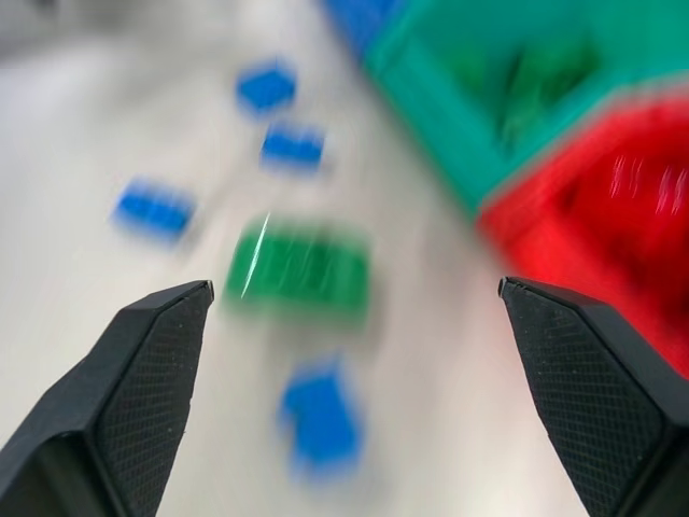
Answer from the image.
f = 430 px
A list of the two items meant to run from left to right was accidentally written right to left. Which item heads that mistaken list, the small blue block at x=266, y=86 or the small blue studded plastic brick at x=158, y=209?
The small blue block
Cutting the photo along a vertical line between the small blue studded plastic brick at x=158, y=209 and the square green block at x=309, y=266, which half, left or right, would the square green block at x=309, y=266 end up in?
Right
